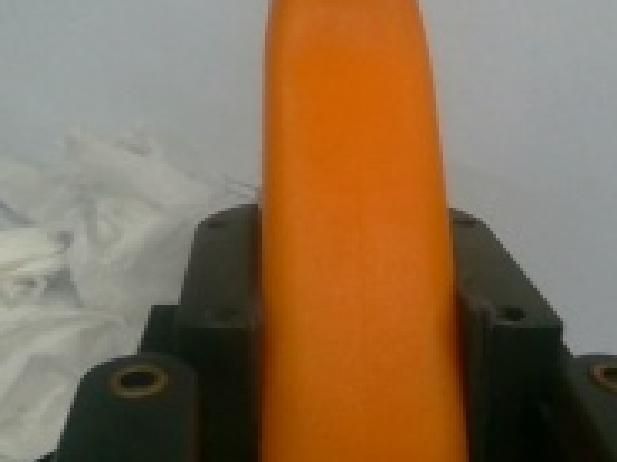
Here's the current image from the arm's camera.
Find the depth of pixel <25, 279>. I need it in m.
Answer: around 0.188 m
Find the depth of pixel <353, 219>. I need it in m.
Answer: around 0.091 m
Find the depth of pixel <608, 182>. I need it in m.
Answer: around 0.212 m
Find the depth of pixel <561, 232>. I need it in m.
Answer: around 0.203 m
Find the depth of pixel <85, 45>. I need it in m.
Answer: around 0.246 m
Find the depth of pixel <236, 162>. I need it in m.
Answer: around 0.218 m
